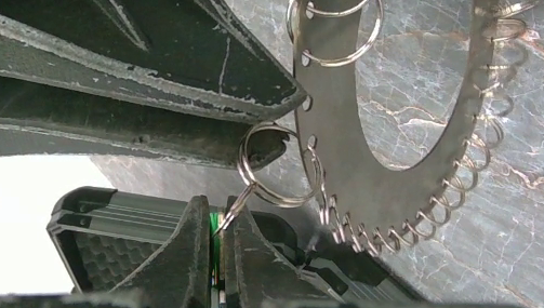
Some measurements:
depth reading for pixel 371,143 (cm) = 32.8
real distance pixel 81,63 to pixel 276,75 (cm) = 4.3
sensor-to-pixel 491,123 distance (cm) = 25.9
